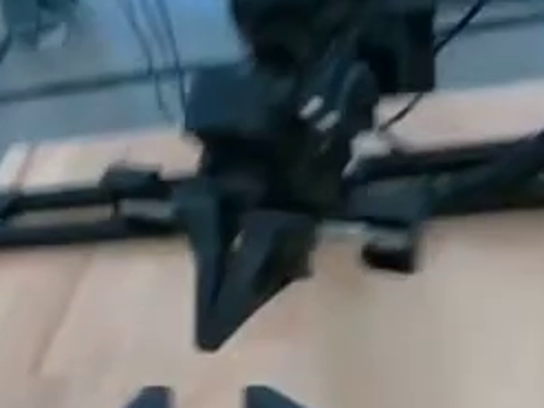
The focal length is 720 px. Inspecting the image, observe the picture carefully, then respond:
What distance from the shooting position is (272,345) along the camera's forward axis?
54.4 centimetres

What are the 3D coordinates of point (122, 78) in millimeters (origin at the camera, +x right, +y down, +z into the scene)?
(-523, -434, 2475)

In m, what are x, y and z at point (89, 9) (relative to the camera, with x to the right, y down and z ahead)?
(-0.748, -0.787, 2.909)

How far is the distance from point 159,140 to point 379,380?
0.35 m

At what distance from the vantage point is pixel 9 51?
2807 mm

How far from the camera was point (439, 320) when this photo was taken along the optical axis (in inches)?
21.18

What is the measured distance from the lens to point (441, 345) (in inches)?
20.53

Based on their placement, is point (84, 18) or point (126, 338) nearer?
point (126, 338)

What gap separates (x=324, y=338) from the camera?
541mm

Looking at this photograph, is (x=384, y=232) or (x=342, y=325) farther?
(x=342, y=325)

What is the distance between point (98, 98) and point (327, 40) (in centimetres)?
215.6

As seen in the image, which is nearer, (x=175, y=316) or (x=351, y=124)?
(x=351, y=124)

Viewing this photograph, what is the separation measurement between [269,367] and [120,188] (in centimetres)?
23.9

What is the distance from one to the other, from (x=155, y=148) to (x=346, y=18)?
0.37 m

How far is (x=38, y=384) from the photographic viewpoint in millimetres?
549

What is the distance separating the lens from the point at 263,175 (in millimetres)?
377

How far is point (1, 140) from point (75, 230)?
1.85 meters

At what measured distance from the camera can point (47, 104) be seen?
2.45 metres

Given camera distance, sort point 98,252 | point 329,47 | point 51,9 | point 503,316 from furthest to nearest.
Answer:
point 51,9
point 98,252
point 503,316
point 329,47

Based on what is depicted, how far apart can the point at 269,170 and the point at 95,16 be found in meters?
2.69

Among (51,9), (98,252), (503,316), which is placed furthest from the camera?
(51,9)

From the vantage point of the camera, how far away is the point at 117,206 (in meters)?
0.67

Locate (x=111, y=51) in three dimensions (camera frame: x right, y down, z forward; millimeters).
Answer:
(-598, -560, 2642)
